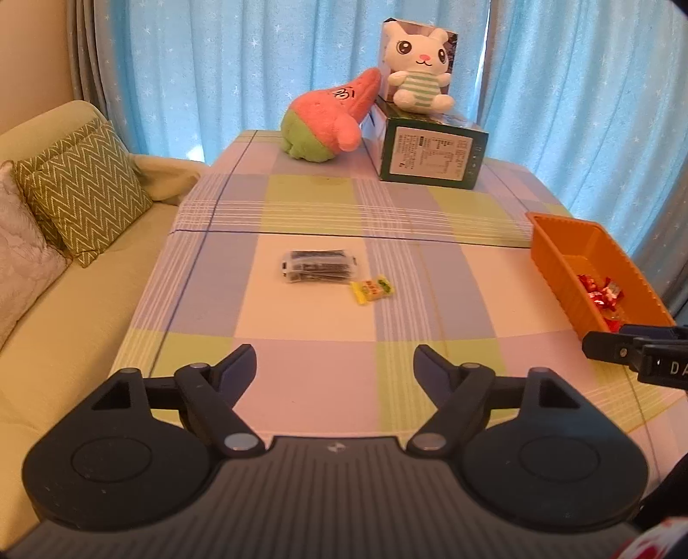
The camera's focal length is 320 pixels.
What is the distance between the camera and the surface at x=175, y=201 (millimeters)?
1040 millimeters

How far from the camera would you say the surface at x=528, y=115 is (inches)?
28.4 inches

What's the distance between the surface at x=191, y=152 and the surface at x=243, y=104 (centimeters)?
34.8 centimeters

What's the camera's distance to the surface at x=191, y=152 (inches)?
43.6 inches

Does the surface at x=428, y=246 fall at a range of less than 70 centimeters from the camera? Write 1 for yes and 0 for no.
1

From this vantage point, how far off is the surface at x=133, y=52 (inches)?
31.8 inches

